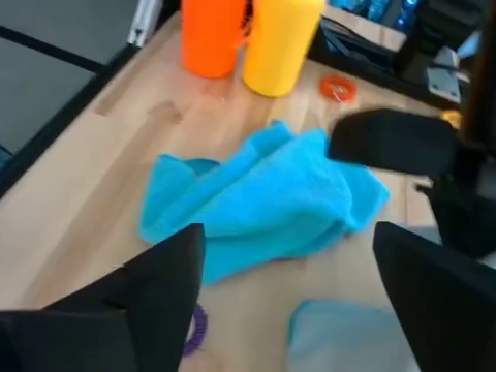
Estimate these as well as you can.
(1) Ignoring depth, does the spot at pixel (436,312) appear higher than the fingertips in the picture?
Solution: No.
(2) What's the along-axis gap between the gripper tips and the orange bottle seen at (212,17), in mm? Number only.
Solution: 311
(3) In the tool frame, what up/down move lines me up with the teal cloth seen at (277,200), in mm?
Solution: 62 down
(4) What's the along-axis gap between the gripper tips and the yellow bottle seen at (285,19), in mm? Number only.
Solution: 295
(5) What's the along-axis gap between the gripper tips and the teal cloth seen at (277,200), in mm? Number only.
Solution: 175
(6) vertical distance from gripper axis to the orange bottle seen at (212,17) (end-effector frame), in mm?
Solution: 98 up
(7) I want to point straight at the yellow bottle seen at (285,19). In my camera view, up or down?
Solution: up
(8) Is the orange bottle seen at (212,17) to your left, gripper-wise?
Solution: Yes.
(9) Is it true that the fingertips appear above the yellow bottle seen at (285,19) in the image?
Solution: No.
